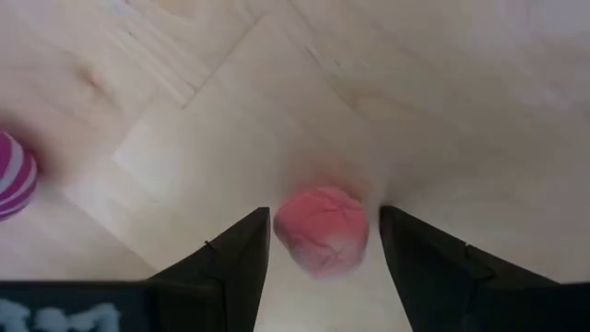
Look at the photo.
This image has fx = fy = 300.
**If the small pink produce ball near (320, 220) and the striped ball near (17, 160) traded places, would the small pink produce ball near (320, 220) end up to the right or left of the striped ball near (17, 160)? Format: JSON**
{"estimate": "left"}

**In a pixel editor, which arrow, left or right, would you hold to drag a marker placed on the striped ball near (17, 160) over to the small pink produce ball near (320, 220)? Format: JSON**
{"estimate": "right"}

